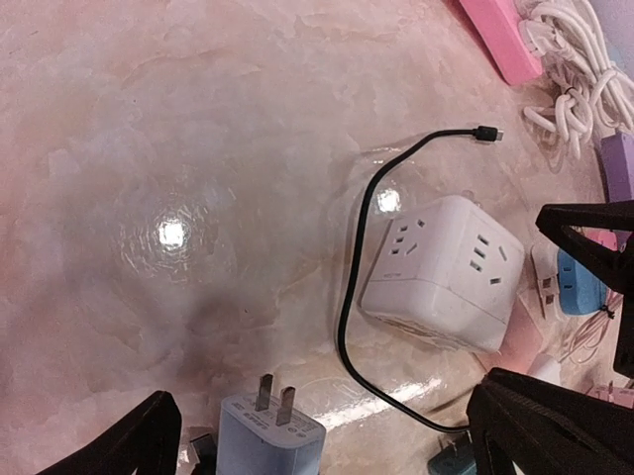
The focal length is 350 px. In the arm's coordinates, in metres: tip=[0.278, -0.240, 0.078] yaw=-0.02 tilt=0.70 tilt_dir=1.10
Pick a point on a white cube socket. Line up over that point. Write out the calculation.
White cube socket: at (443, 281)
Going straight down, the gripper lands at: (270, 366)
Error right in the image ≈ 0.056 m
Error up in the image ≈ 0.038 m
Image right, in the arm's axes = (cos(yaw), sin(yaw)) = (cos(-0.02), sin(-0.02)) = (1.000, -0.020)
Image up, in the arm's axes = (-sin(yaw), cos(yaw)) = (0.020, 1.000)
Move = error right * image right + error up * image up = 0.056 * (1.000, -0.020) + 0.038 * (0.020, 1.000) = (0.057, 0.037) m
New position = tip + move = (0.278, -0.240) + (0.057, 0.037) = (0.335, -0.203) m
Distance to move = sqrt(0.057^2 + 0.037^2) = 0.068 m
Lined up to begin with (within 0.02 m)? 0.068 >= 0.02, so no
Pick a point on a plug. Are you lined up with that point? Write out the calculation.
Plug: at (267, 437)
Going straight down, the gripper lands at: (270, 366)
Error right in the image ≈ -0.013 m
Error up in the image ≈ -0.016 m
Image right, in the arm's axes = (cos(yaw), sin(yaw)) = (cos(-0.02), sin(-0.02)) = (1.000, -0.020)
Image up, in the arm's axes = (-sin(yaw), cos(yaw)) = (0.020, 1.000)
Move = error right * image right + error up * image up = -0.013 * (1.000, -0.020) + (-0.016) * (0.020, 1.000) = (-0.013, -0.016) m
New position = tip + move = (0.278, -0.240) + (-0.013, -0.016) = (0.265, -0.256) m
Distance to move = sqrt((-0.013)^2 + (-0.016)^2) = 0.021 m
Lined up (within 0.02 m)? 0.021 >= 0.02, so no
